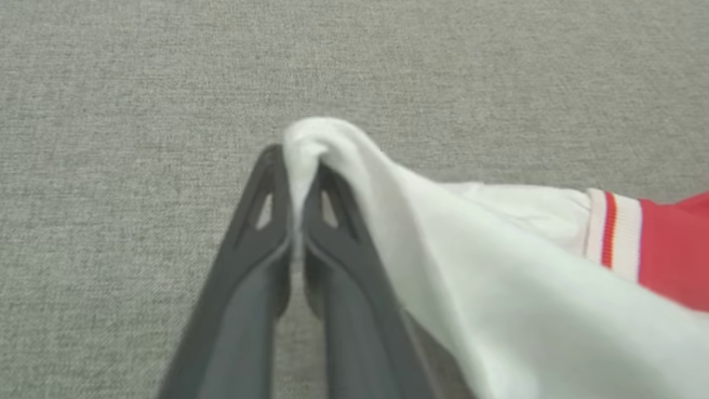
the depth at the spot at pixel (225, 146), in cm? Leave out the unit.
18.1
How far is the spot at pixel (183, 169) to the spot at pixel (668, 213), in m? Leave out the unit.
0.163
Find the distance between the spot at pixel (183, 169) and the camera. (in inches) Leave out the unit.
6.8
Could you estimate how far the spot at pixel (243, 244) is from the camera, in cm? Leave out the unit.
7.8
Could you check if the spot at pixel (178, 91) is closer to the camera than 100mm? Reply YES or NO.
NO
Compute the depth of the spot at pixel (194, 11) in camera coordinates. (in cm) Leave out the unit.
21.9
